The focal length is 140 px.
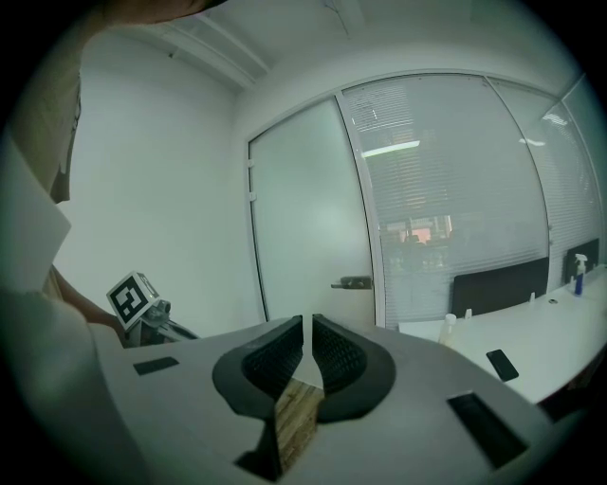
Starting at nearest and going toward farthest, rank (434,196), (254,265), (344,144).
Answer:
(434,196)
(344,144)
(254,265)

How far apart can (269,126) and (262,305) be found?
154.7 centimetres

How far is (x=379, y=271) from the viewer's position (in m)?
0.70

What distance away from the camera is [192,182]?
957mm

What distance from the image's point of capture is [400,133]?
0.61m

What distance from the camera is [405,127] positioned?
58.9cm

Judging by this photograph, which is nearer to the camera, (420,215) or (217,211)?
(420,215)

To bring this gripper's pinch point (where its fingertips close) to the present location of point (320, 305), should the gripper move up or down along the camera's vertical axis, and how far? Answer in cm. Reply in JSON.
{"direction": "down", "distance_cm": 35.7}

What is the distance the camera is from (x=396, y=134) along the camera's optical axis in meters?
0.62

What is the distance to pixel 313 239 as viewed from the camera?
2.985 ft

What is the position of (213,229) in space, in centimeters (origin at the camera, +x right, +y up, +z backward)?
(-79.5, 12.2, -109.7)

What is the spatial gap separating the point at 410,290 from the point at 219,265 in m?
1.37

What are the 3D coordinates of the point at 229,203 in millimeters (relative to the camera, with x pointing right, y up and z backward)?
(-737, 388, -1233)

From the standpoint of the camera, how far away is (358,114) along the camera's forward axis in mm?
704

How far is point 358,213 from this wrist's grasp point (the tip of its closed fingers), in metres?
0.76

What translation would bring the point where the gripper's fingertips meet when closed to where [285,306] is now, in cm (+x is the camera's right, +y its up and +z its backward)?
(-15.2, -42.5, -93.0)

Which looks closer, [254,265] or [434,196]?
[434,196]

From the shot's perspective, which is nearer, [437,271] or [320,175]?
[437,271]

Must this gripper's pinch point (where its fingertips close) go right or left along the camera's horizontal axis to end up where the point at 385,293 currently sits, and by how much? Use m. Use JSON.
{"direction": "right", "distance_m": 0.432}

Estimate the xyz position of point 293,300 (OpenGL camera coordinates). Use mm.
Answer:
(-97, -415, -1000)

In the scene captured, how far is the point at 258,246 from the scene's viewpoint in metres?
1.14

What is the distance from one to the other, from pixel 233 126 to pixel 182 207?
1126 millimetres

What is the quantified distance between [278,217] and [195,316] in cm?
101.4

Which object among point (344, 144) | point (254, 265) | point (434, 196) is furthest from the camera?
point (254, 265)

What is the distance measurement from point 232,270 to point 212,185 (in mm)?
801

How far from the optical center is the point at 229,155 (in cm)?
124.9

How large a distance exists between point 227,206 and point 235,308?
952 millimetres
